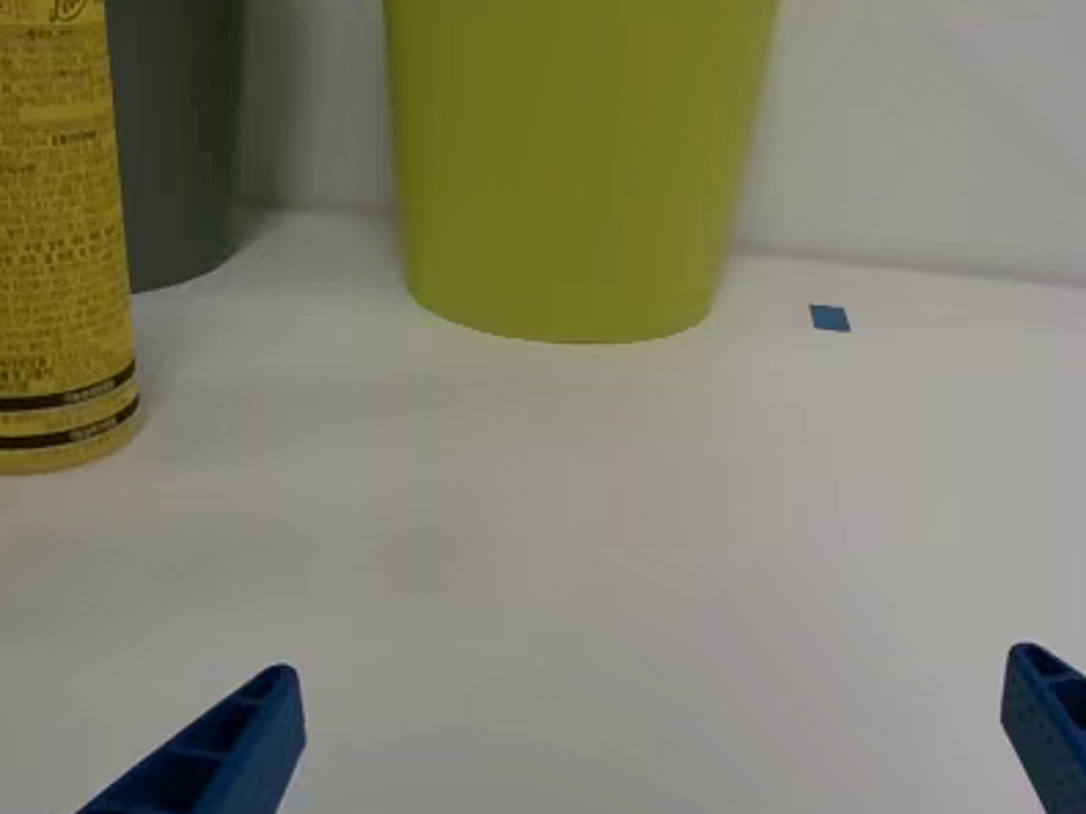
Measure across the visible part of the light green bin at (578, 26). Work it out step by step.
Physical span ≈ 16.5 cm
Edges: (390, 33), (760, 82)
Apparent span = √((760 − 390)² + (82 − 33)²) = 373 px
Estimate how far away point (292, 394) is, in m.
0.418
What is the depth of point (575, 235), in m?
0.471
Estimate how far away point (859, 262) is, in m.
0.662
